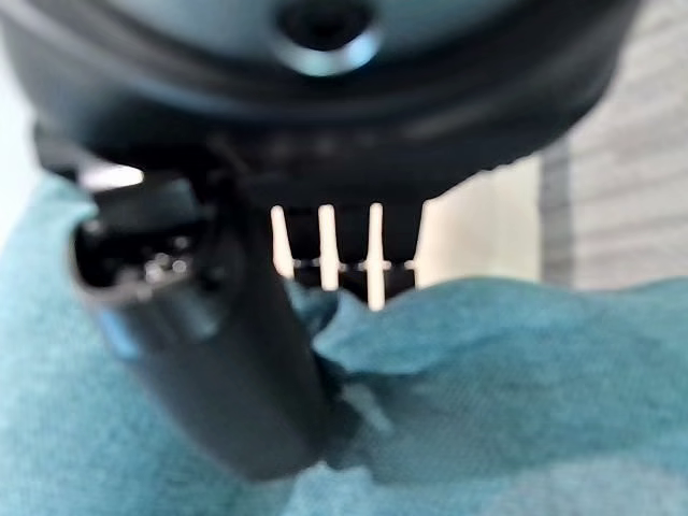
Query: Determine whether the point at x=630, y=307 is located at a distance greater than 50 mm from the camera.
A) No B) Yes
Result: B
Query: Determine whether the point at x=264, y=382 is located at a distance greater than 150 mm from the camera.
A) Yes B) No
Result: B
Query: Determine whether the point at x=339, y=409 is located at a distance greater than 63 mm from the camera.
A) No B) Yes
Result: B
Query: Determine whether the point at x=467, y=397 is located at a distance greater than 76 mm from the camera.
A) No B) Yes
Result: B
